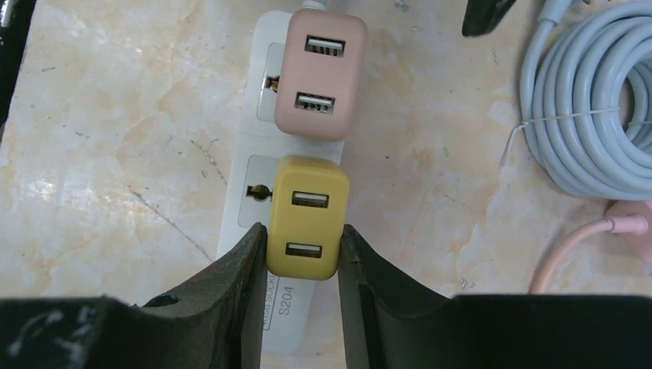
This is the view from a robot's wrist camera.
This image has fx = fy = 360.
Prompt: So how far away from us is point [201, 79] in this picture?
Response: 7.1in

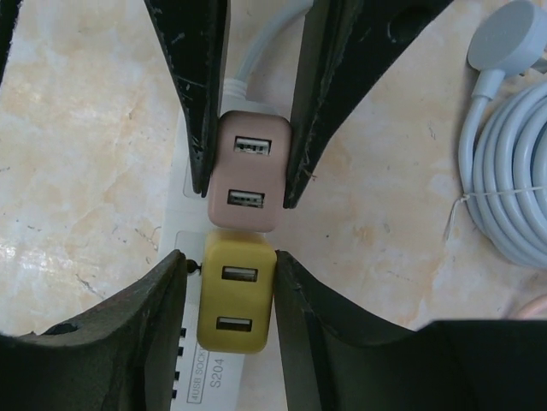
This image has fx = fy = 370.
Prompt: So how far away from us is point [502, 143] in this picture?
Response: 8.0in

